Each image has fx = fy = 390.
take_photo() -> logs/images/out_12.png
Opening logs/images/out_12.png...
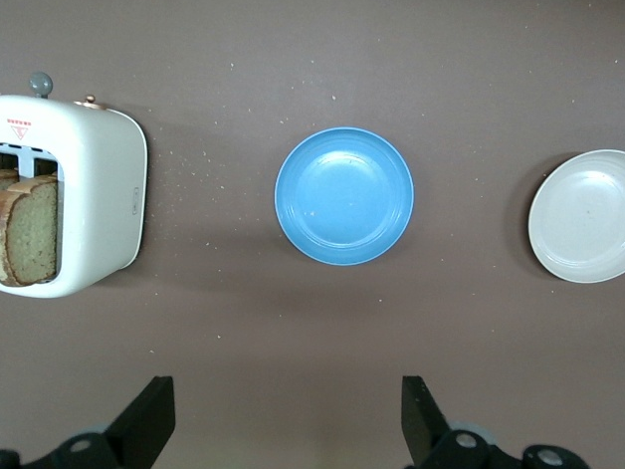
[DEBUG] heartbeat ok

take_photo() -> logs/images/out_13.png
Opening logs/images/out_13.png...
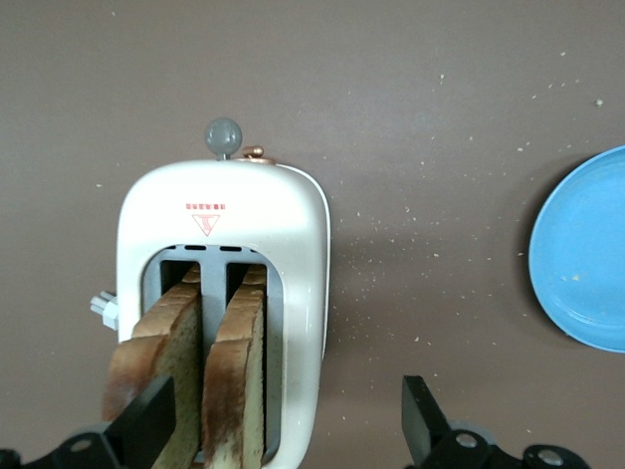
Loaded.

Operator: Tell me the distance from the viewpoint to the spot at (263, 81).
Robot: 15 inches
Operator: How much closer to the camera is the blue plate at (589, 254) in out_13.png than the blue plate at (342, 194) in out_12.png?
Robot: 8 inches
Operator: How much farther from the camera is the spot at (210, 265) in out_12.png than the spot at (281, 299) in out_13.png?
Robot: 14 inches
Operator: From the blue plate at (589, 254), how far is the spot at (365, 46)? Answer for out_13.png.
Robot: 12 inches
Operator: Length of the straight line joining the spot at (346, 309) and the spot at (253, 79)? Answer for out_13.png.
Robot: 10 inches
